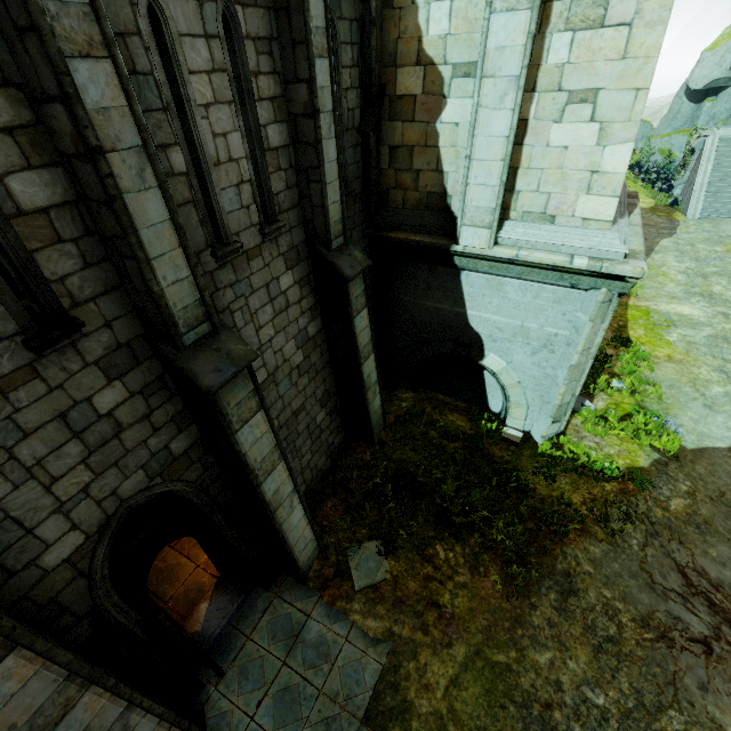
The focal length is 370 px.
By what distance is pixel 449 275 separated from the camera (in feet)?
27.0

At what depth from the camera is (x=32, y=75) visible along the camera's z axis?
9.14 feet

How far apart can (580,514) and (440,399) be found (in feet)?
14.2

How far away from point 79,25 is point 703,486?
12.8 m

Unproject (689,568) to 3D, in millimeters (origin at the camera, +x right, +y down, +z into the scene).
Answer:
(6527, 4086, 7367)

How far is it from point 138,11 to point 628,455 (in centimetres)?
1168

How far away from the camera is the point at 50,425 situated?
368 cm

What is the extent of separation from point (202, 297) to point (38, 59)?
7.33 feet

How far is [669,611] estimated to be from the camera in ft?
22.2

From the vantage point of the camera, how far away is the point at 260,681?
628 cm

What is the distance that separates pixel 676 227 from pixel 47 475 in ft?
97.1

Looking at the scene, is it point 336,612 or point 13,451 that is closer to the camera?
point 13,451

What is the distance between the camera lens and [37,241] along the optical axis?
3.22 meters

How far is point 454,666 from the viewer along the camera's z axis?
636cm

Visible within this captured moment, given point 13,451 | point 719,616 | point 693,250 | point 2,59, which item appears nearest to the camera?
point 2,59

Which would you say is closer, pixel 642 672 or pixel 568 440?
pixel 642 672

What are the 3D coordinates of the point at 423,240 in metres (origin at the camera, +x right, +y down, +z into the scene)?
(1.21, -2.63, 7.68)

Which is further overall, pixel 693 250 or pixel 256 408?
pixel 693 250

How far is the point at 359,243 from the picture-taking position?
812 cm

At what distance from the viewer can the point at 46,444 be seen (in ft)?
12.1

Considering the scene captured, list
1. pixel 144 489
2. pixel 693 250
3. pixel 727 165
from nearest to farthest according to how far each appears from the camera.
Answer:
1. pixel 144 489
2. pixel 693 250
3. pixel 727 165

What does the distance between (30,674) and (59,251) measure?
3857 mm

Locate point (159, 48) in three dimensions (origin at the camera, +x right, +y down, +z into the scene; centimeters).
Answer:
(-215, -331, 382)
